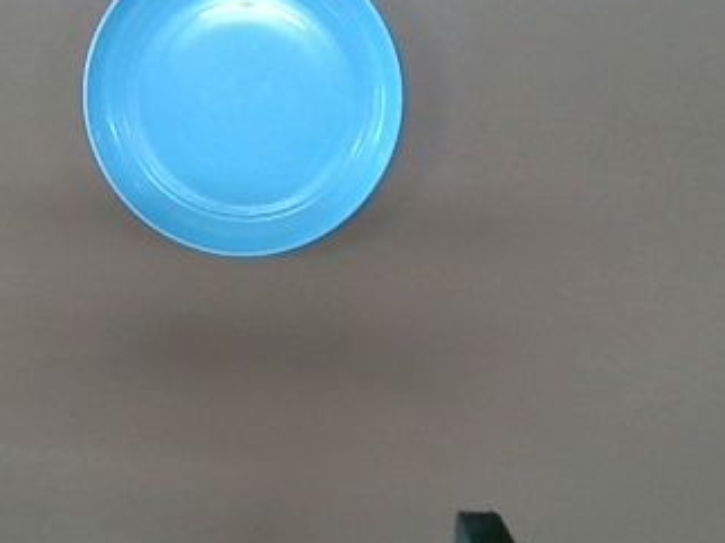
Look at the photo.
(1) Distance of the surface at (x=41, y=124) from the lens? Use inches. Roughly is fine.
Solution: 21 in.
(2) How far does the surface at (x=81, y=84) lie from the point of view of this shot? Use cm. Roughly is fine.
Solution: 54 cm.
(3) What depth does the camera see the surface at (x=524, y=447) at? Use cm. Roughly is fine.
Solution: 64 cm.
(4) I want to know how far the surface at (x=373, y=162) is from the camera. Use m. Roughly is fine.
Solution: 0.55 m.
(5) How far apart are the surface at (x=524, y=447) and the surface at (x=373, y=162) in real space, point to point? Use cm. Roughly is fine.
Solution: 23 cm.
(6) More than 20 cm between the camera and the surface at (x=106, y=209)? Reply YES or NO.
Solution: YES.
